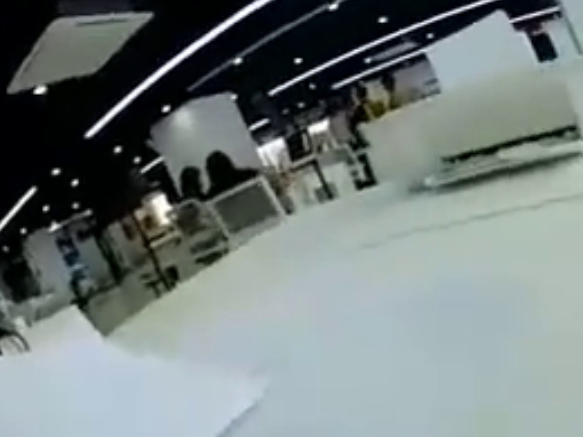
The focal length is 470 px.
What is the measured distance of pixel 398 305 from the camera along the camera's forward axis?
328 mm

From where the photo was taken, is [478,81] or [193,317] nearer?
[193,317]

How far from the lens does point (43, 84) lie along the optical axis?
350.9 cm

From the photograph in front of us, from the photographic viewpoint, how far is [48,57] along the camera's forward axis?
311.1cm

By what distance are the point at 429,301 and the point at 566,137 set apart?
567 millimetres

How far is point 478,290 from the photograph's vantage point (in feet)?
0.965

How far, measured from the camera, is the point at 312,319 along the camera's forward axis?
0.376 meters

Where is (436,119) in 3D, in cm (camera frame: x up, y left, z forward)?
(17.4, -23.5, 75.8)

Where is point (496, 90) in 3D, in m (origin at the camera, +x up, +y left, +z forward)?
(0.220, -0.315, 0.688)

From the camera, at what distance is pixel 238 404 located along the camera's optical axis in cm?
26.9

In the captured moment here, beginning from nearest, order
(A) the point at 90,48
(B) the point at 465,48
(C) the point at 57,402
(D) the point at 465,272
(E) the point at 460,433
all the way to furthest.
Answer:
(E) the point at 460,433 → (C) the point at 57,402 → (D) the point at 465,272 → (B) the point at 465,48 → (A) the point at 90,48

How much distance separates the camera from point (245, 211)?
125.81 inches

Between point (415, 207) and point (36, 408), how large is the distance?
563mm

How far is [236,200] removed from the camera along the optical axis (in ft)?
10.414

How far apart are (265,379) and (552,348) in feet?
0.590

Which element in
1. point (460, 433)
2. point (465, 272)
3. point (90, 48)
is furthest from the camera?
point (90, 48)

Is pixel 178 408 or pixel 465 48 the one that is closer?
pixel 178 408

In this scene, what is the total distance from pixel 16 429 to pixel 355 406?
0.218 m

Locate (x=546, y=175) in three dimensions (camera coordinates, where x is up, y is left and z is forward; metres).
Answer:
(0.076, -0.334, 0.572)

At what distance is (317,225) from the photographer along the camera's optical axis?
0.922 metres

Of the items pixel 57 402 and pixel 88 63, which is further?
pixel 88 63

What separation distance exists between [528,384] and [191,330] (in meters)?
0.407

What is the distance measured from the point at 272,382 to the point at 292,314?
127 millimetres
